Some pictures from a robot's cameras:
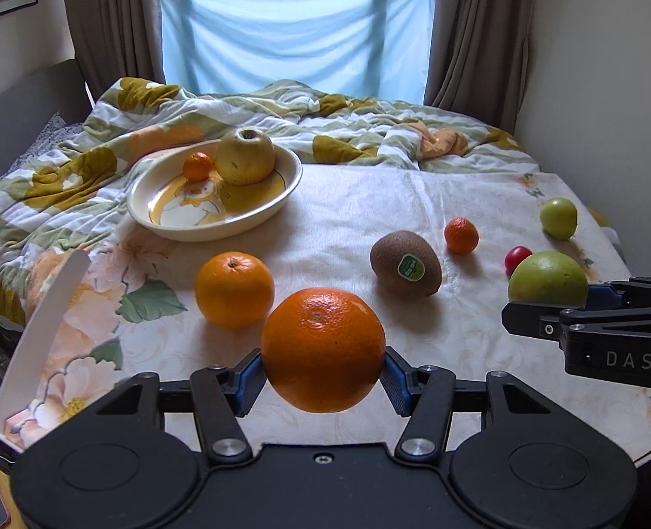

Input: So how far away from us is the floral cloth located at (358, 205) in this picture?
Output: About 13.7 in
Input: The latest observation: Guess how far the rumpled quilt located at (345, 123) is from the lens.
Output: About 39.6 in
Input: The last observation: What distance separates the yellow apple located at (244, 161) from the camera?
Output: About 12.9 in
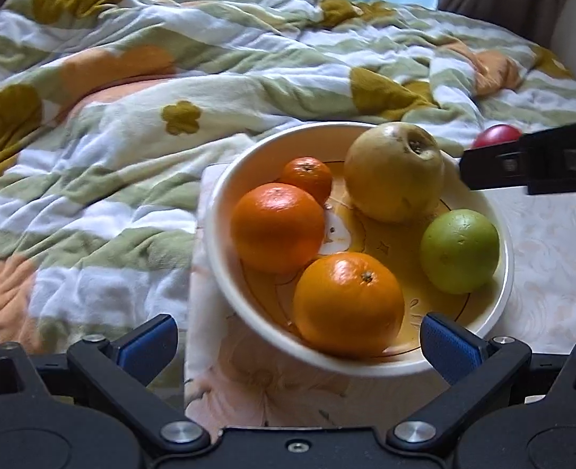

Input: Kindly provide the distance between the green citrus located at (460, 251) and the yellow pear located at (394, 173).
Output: About 2.5 in
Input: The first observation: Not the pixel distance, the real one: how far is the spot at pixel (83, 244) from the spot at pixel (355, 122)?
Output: About 35.1 in
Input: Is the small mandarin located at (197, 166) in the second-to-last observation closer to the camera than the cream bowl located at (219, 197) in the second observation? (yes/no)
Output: No
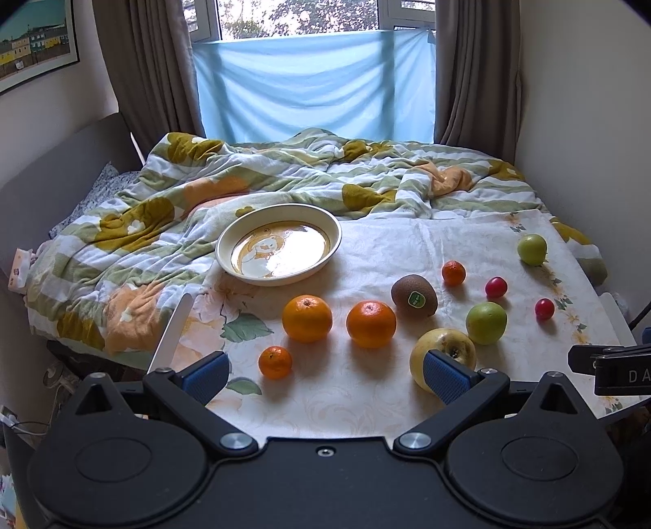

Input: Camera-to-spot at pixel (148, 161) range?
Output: About 39.8 in
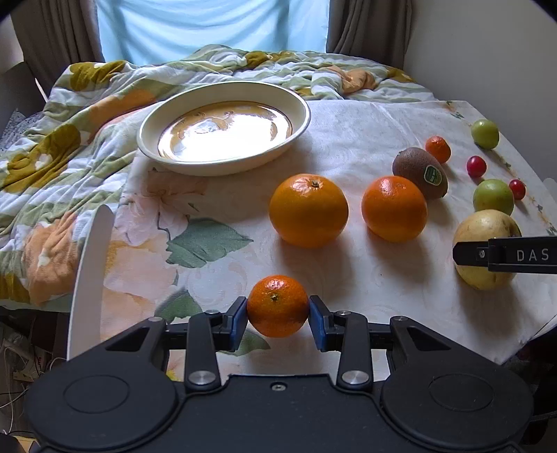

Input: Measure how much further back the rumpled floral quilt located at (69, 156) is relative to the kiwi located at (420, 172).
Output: About 14.6 in
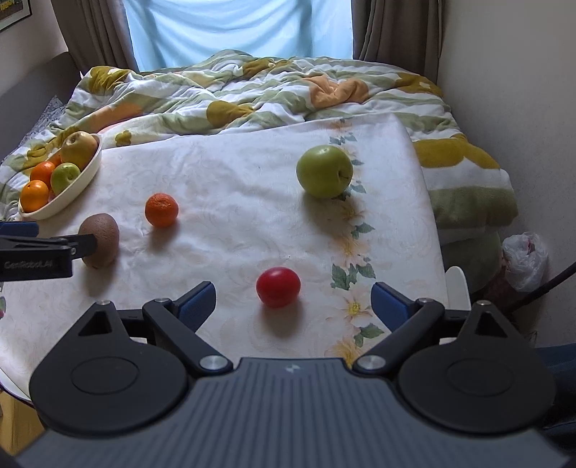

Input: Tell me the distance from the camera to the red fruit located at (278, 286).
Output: About 7.4 in
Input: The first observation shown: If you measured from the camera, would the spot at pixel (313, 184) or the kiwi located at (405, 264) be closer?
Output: The kiwi located at (405, 264)
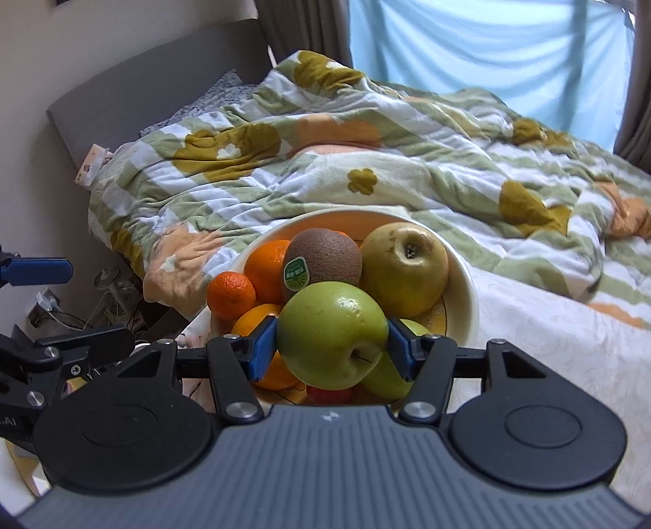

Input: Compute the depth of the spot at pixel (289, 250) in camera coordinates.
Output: About 7.8 in
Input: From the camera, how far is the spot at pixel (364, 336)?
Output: About 4.6 in
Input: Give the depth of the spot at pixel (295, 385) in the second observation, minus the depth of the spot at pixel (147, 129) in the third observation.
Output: -43.0 in
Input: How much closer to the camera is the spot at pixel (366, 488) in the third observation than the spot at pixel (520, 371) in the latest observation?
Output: 1.0 in
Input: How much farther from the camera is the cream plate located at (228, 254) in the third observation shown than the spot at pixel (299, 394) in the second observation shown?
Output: 10.3 in
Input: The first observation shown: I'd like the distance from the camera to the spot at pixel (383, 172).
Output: About 16.0 in
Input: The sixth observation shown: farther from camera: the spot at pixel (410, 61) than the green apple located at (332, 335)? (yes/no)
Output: Yes
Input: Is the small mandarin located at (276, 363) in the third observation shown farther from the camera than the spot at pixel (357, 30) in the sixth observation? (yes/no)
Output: No
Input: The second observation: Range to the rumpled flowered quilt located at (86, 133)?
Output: About 23.0 in
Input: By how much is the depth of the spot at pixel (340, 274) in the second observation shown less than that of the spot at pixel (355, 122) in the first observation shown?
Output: 32.3 in
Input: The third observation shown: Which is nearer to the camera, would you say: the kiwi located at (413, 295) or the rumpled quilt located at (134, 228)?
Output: The kiwi
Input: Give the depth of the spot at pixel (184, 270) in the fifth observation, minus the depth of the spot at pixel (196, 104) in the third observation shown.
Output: -41.4 in
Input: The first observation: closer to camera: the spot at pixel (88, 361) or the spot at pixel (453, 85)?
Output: The spot at pixel (88, 361)
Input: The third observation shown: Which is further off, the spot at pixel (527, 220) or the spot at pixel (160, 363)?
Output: The spot at pixel (527, 220)
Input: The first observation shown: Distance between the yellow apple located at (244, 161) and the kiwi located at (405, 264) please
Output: About 8.1 in
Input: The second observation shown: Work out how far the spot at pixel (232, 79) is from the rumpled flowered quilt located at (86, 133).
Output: About 10.4 in
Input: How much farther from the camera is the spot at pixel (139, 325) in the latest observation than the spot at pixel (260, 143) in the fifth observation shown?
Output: 22.7 in
